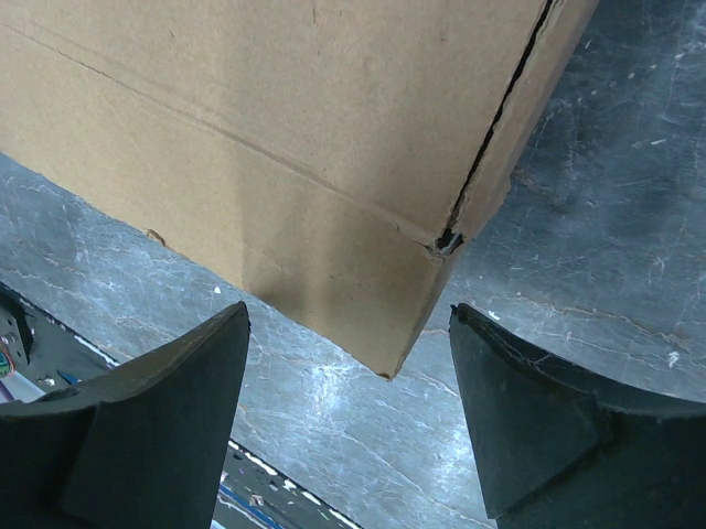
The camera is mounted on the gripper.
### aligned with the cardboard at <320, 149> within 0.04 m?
No.

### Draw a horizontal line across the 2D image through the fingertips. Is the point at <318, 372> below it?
Yes.

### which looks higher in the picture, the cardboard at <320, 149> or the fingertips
The cardboard at <320, 149>.

